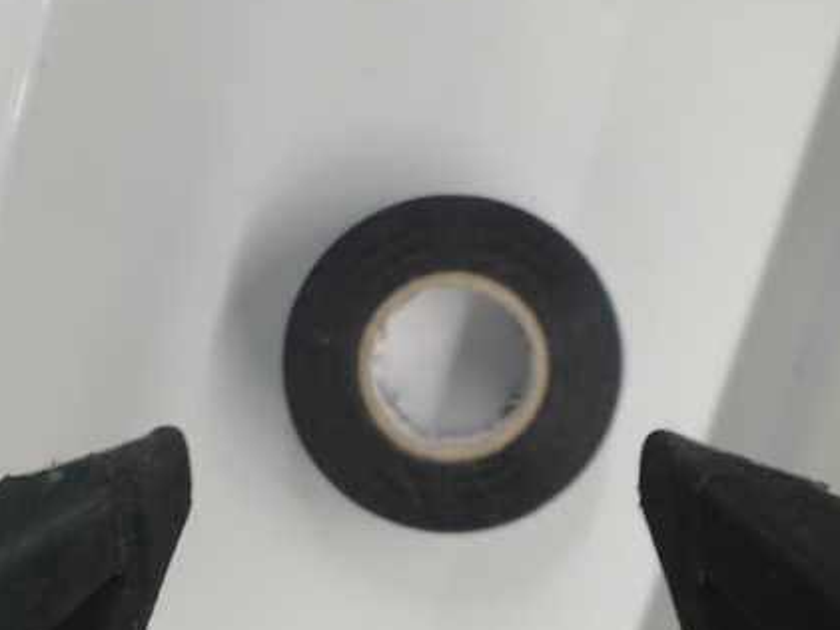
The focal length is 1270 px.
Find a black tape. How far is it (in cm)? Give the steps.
Location: (412, 240)
Endpoints: (302, 288), (601, 438)
Span in pixels = √((601 - 302)² + (438 - 288)²) = 335 px
Physical span ≈ 6.4 cm
Depth = focal length × physical span / span in pixels = 1270 × 6.4 / 335 = 24.3 cm
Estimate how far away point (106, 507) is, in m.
0.136
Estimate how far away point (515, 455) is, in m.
0.245
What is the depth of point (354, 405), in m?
0.245
